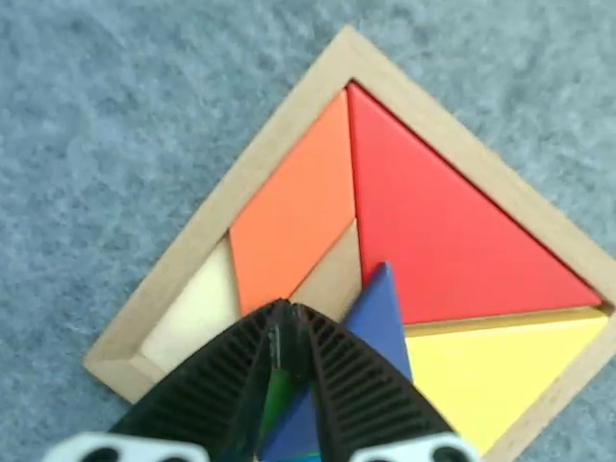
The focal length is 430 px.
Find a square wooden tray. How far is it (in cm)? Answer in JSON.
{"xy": [222, 206], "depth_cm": 11.9}
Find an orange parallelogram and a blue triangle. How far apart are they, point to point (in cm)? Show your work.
Orange parallelogram: at (294, 217), depth ≈ 11.9 cm
Blue triangle: at (382, 312), depth ≈ 11.6 cm
Difference across the image ≈ 3.5 cm
Depth difference = 11.9 - 11.6 = 0.3 cm
Straight-line distance = √(difference across the image² + depth difference²) = √(3.5² + 0.3²) = 3.5 cm
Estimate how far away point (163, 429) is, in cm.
7.9
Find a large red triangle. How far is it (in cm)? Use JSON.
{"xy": [443, 232], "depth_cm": 12.0}
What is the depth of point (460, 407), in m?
0.128
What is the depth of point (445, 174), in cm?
11.8
